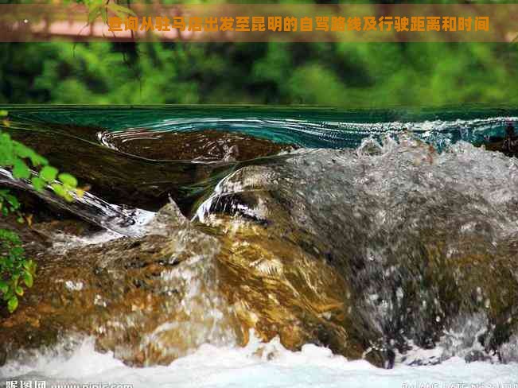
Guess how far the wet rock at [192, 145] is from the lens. 2.71 meters
